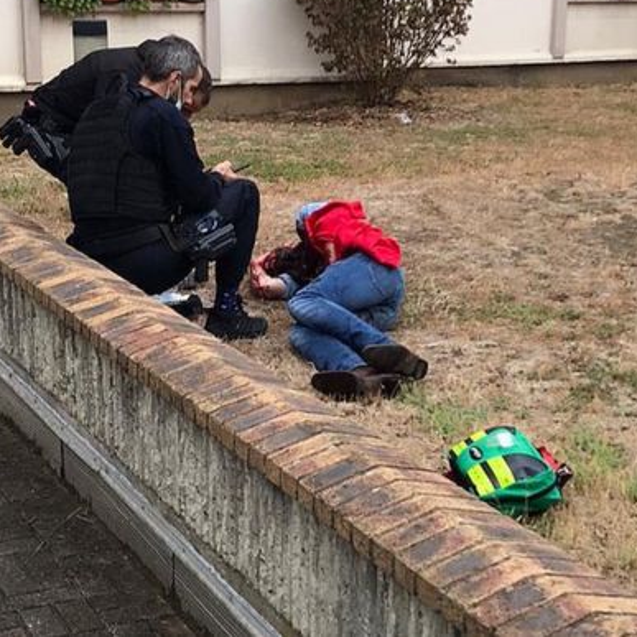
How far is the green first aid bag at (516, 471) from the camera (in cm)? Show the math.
Opposite edges: (461, 439), (555, 506)
Physical size ≈ 32.9 cm
Size in pixels = √((555 - 461)² + (506 - 439)²) = 115 px
Focal length ≈ 1330 px
Distance = focal length · physical size / size in pixels = 1330 · 32.9 / 115 = 380.5 cm
